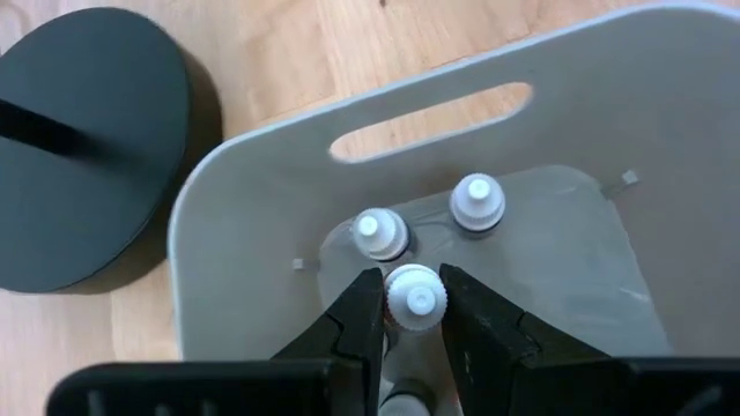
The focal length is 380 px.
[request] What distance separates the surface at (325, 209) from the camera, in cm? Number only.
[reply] 14.6
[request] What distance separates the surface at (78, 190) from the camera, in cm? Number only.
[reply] 17.3
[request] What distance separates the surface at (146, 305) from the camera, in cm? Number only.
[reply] 18.2
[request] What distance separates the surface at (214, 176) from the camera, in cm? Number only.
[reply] 9.7
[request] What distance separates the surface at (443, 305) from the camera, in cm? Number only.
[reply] 9.1
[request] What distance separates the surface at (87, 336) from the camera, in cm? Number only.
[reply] 18.6
